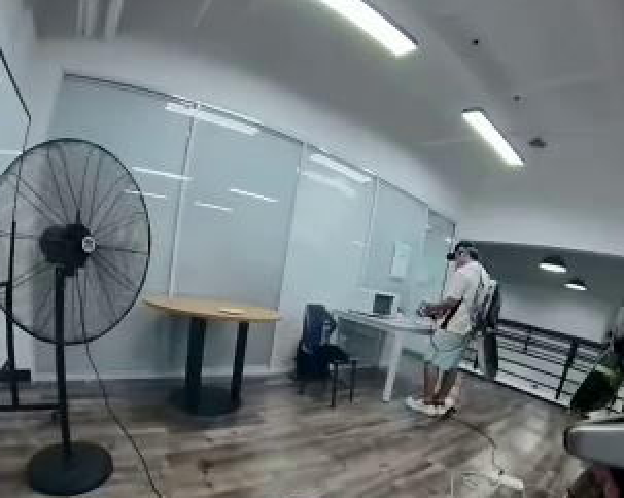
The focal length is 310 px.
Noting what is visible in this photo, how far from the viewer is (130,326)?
2.271 m

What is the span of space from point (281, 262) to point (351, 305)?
1.136 meters

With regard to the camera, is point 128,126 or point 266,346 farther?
point 266,346

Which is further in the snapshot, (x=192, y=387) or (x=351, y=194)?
(x=351, y=194)

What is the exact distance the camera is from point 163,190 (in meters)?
2.494

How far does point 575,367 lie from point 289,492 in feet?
15.011

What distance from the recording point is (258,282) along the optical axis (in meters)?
3.020

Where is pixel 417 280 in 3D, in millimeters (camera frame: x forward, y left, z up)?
(4611, -1575, -429)

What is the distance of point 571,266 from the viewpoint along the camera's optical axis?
5.071m

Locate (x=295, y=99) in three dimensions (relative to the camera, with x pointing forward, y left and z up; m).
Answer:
(3.293, 0.153, 1.554)

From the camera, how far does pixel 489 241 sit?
4.945 m

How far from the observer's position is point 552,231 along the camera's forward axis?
4190 millimetres

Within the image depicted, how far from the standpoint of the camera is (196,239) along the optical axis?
104.56 inches

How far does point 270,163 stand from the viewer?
3121mm

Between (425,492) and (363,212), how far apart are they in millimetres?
3111

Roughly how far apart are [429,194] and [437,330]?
262.7 cm

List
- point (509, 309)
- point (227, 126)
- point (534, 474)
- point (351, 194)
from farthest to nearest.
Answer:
point (509, 309)
point (351, 194)
point (227, 126)
point (534, 474)

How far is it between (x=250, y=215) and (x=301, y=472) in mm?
2278

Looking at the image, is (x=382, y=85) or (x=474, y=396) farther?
(x=382, y=85)

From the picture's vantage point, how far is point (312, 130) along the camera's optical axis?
11.226 ft

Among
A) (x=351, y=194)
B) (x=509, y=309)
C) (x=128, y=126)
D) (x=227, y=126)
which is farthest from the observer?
(x=509, y=309)

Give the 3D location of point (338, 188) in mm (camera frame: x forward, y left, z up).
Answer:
(3651, -300, 688)

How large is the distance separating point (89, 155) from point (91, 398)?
1683mm
